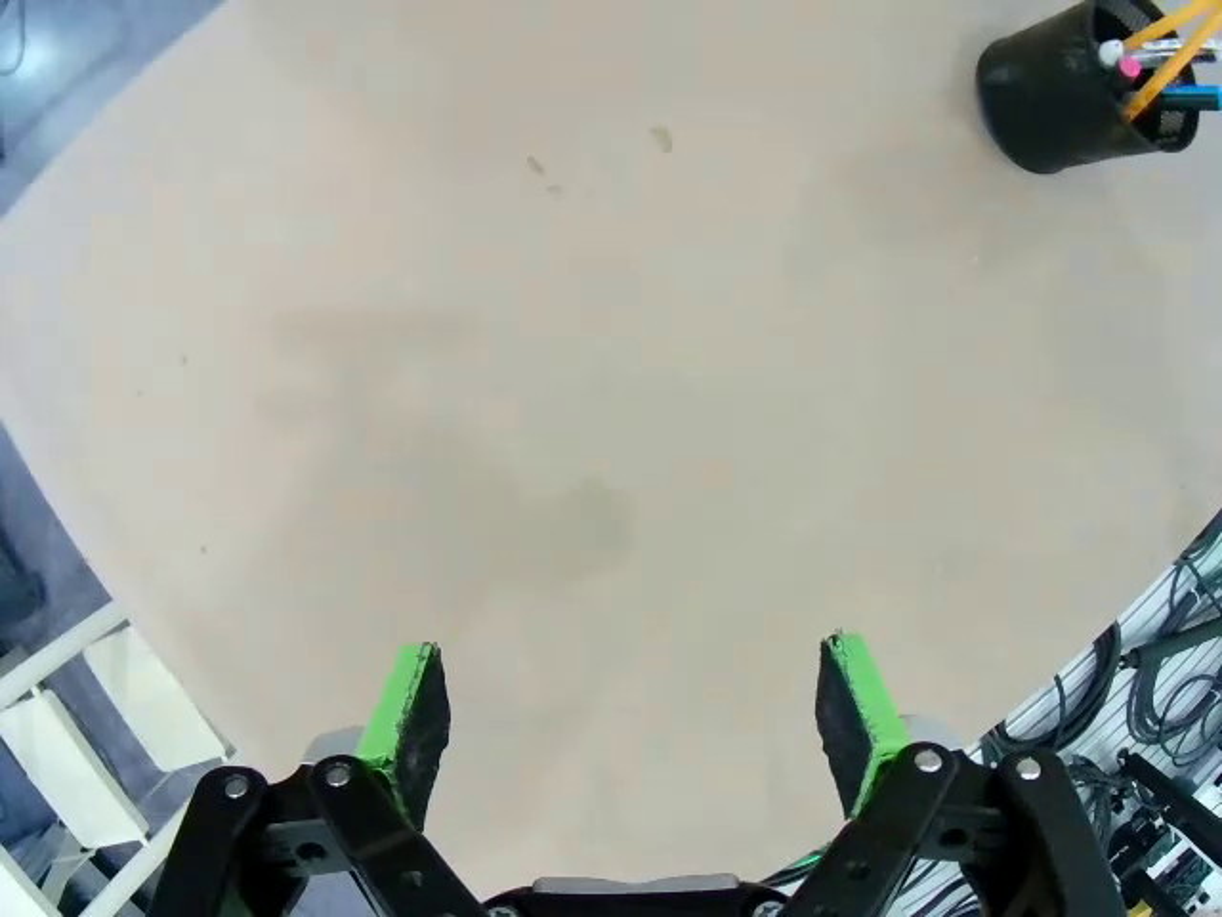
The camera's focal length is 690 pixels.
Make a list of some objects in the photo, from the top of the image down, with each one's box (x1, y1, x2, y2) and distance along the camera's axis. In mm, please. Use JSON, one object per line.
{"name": "black pen cup", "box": [976, 0, 1199, 174], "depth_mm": 244}
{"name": "white chair", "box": [0, 602, 225, 917], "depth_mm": 745}

